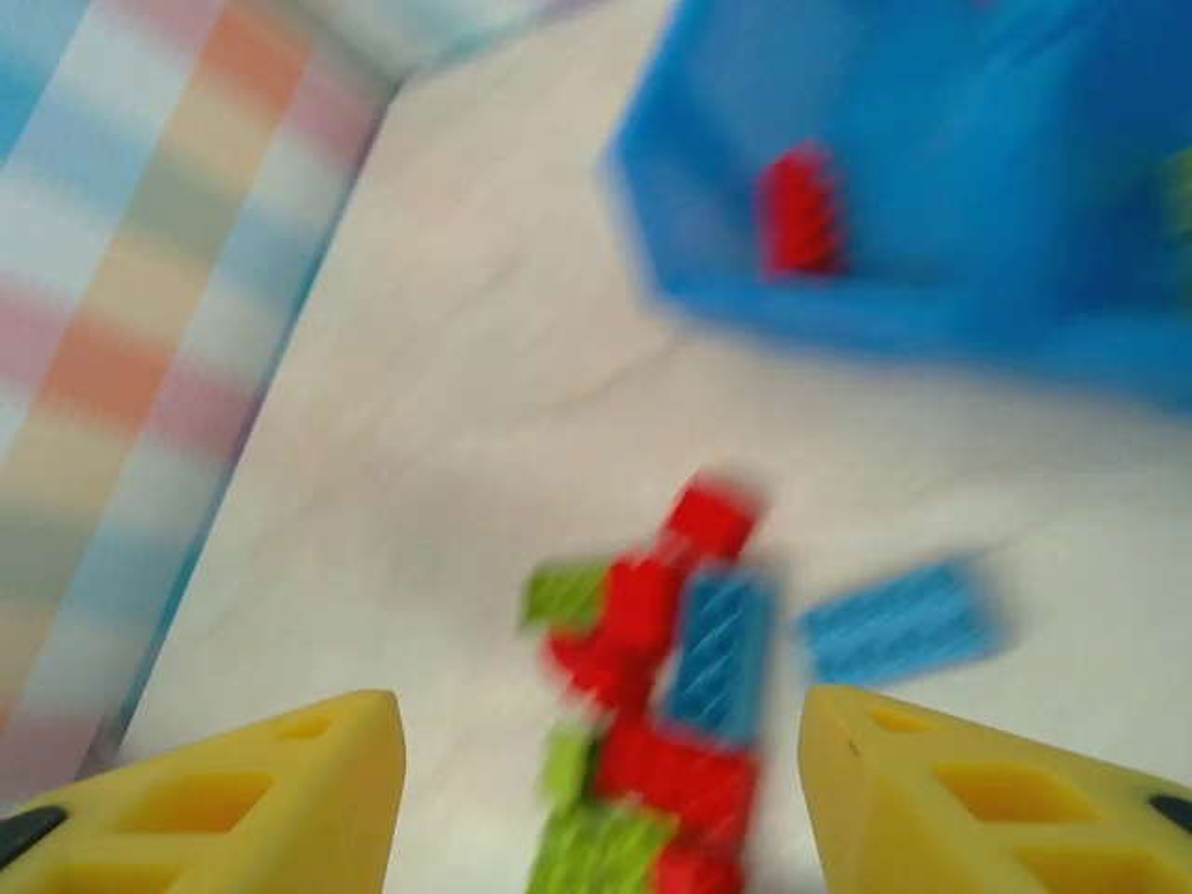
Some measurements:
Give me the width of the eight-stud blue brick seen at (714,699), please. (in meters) Approximately 0.034 m.
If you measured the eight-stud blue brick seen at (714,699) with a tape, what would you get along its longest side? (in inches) Approximately 2.6 in.
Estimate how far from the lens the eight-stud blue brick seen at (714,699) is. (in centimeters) Approximately 29.0 cm.
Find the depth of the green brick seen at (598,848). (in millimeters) Approximately 302 mm.
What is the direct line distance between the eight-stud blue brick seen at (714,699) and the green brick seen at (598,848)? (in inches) Approximately 3.2 in.
